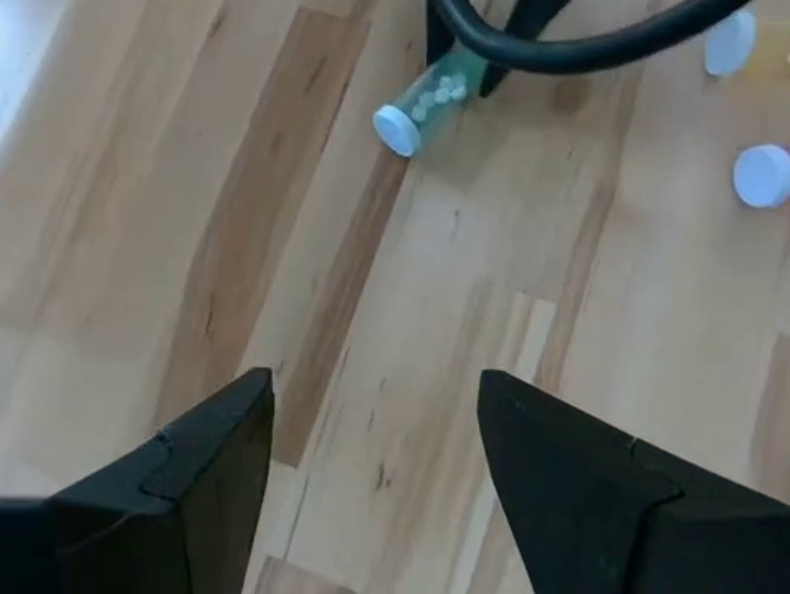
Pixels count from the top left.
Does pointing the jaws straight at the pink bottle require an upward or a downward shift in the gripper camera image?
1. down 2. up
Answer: 2
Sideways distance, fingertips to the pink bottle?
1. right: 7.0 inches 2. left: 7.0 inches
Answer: 1
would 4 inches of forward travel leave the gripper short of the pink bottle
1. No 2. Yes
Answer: 2
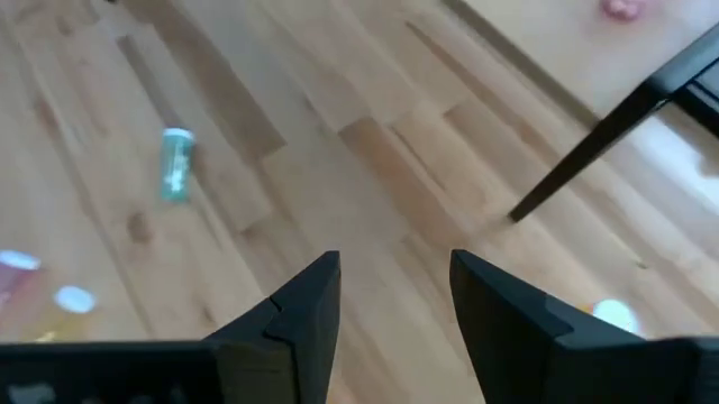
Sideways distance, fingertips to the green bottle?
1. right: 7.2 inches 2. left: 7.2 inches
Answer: 2
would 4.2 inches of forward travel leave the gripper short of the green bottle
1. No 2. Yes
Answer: 2
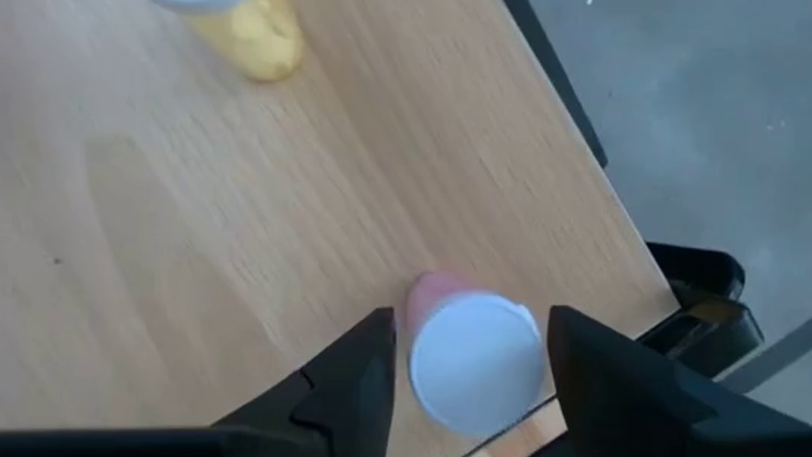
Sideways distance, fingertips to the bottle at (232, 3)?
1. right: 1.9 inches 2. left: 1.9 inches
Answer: 2
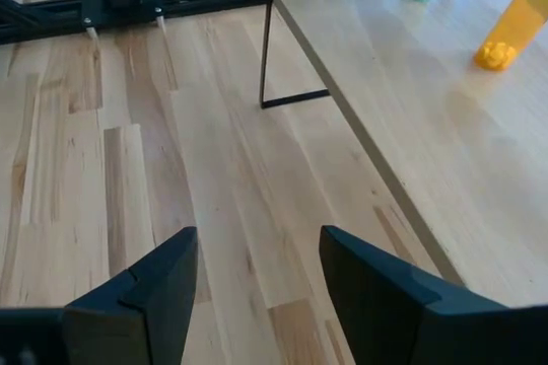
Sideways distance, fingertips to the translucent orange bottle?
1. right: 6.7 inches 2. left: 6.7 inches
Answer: 1
